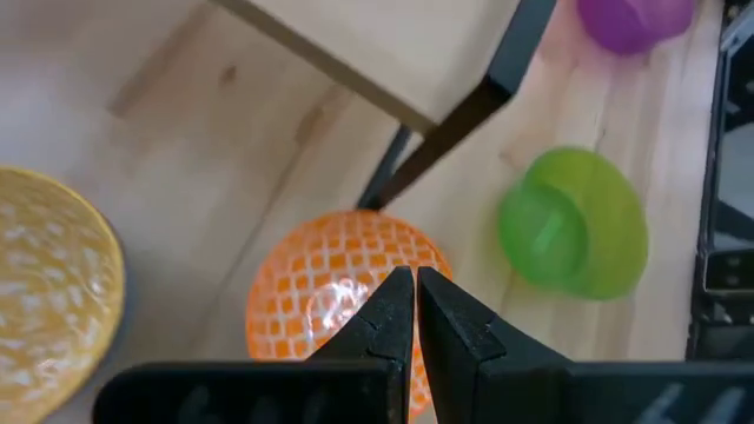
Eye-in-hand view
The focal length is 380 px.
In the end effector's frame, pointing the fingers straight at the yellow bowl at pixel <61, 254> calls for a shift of 17.8 cm to the left and 3.2 cm down.
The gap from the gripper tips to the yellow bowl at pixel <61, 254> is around 19.9 cm.
